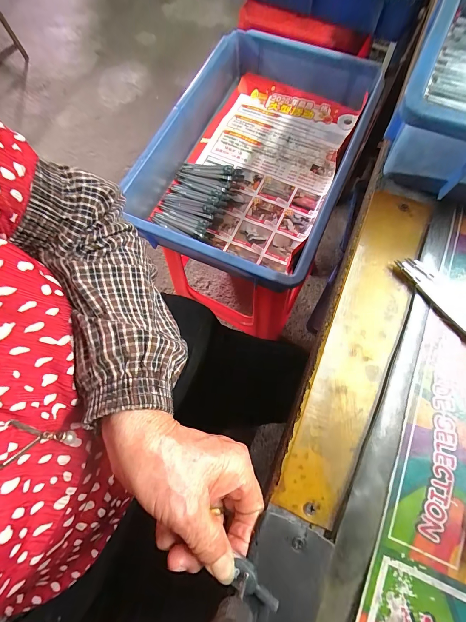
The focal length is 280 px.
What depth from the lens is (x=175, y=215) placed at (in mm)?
460

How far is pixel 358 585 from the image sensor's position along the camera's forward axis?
0.178 metres

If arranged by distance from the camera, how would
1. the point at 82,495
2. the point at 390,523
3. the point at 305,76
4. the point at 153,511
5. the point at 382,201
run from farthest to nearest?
the point at 305,76
the point at 382,201
the point at 82,495
the point at 390,523
the point at 153,511

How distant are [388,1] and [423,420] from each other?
0.724 m

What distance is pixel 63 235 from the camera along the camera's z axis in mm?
227

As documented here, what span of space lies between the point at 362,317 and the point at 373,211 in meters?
0.111

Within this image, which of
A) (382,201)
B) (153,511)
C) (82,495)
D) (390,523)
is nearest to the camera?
(153,511)

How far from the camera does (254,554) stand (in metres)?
0.182

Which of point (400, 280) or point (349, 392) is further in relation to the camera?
point (400, 280)

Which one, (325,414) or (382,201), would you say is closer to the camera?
(325,414)

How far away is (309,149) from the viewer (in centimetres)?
49.0

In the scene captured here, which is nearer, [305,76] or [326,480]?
[326,480]

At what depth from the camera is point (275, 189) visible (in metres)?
0.467

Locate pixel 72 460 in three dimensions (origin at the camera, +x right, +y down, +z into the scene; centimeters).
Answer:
(-12.1, 11.3, 20.9)

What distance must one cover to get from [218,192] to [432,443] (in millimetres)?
422

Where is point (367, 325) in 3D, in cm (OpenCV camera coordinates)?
(11.3, 1.2, 23.2)

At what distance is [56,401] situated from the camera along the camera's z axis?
199mm

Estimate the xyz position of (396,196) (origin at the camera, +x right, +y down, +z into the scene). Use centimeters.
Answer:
(15.8, -11.0, 26.6)

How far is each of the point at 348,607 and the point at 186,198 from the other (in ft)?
1.647

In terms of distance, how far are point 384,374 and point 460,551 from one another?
0.394 ft

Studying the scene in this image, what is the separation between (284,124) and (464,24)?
25.6cm

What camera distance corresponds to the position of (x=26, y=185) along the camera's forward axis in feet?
0.637

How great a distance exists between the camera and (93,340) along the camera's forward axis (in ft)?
0.635
